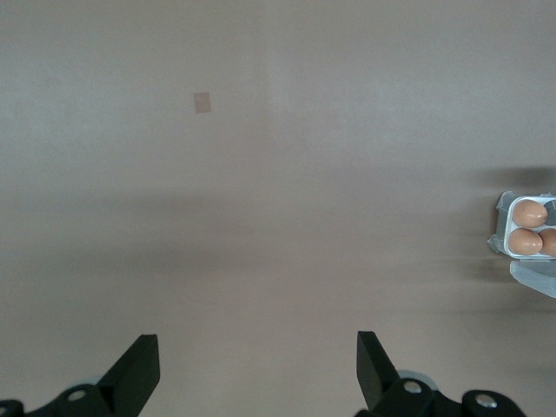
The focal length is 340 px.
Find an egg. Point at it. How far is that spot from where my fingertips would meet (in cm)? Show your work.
Where the fingertips would meet: pixel (259, 339), depth: about 16.4 cm
Egg: pixel (524, 242), depth: about 50.7 cm
Ahead = object depth - fingertip depth = 50.7 - 16.4 = 34.3 cm
Right of the fingertips: about 38.0 cm
Down from the fingertips: about -1.6 cm
Straight-line distance = sqrt(ahead^2 + right^2 + down^2) = sqrt(34.3^2 + 38.0^2 + (-1.6)^2) = 51.2 cm
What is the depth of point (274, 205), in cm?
53.9
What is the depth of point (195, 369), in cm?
59.4
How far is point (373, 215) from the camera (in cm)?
54.4
